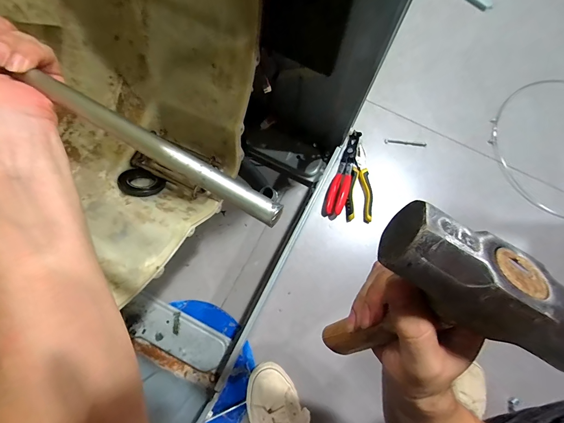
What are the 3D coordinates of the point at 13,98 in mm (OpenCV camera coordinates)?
(-160, -68, 180)

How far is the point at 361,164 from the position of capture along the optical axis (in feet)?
2.388

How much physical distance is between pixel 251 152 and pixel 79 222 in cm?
53.0

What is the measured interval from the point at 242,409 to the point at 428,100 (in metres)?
0.901

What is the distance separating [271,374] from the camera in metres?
0.594

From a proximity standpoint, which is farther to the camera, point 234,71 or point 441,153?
point 441,153

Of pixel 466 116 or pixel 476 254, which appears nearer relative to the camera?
pixel 476 254

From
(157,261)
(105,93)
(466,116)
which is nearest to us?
(157,261)

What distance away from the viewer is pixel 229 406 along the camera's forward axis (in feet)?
1.985

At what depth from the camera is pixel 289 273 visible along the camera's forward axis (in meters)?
0.679

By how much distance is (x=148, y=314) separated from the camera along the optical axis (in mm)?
616

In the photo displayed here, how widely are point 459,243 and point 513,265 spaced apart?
3.1 centimetres

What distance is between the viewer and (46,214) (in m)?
0.186

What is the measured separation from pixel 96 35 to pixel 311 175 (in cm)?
46.4

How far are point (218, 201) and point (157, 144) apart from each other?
328 mm

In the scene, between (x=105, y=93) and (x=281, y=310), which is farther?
(x=281, y=310)

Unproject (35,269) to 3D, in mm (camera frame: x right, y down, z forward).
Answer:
(-150, 35, 183)

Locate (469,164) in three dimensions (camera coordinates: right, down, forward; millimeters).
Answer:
(460, -117, 742)

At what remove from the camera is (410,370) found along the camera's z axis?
17.5cm

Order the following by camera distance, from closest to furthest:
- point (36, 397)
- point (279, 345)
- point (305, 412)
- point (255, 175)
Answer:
point (36, 397) → point (305, 412) → point (279, 345) → point (255, 175)

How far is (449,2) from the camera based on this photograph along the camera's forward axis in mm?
836

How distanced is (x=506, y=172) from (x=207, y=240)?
73.0cm

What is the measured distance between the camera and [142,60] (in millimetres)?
487
